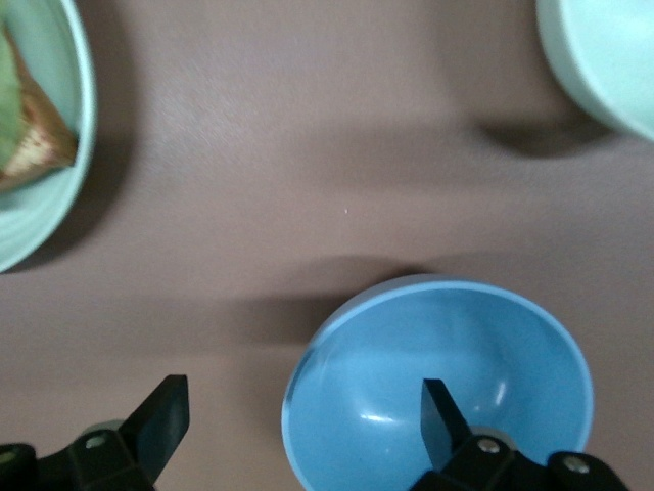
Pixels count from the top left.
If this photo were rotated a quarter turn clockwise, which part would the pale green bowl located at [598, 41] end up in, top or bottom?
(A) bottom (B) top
A
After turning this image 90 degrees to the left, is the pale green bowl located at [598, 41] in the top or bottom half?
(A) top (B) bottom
A
